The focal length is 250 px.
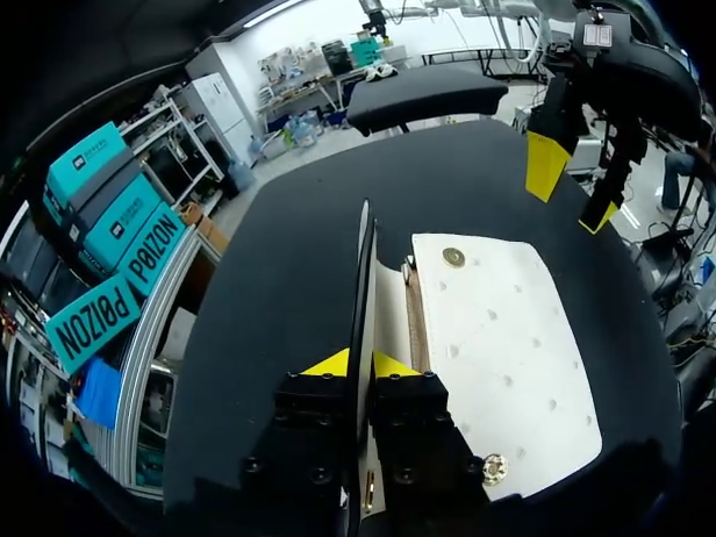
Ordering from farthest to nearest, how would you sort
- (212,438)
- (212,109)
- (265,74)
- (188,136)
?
(265,74) > (212,109) > (188,136) > (212,438)

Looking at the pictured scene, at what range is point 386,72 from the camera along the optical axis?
1.418 meters

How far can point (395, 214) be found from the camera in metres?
0.362

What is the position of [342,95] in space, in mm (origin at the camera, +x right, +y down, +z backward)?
(-297, -3147, -3690)

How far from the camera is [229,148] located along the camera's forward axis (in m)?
3.153

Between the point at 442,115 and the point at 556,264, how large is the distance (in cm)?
85.9

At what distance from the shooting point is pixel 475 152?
39.9 cm

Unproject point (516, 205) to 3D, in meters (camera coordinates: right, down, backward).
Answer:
(0.224, -0.089, -0.287)

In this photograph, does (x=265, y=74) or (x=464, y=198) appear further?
(x=265, y=74)

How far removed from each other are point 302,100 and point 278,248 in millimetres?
4647

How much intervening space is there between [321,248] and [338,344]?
0.166m

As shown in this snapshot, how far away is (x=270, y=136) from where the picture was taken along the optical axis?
377.2 centimetres

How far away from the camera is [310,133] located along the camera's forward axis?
3.271 meters

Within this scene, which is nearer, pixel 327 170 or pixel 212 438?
pixel 212 438

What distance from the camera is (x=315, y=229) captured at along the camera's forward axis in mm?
412

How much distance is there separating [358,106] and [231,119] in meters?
3.620

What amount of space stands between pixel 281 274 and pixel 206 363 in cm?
19.1

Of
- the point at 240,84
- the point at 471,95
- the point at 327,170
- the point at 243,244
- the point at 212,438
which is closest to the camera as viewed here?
the point at 212,438

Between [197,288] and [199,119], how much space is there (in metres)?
3.340

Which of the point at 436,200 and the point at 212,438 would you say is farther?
the point at 436,200

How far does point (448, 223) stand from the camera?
12.35 inches

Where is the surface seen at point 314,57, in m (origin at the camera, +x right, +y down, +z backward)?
(-0.844, -3.988, -3.329)

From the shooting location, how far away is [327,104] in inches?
150.61
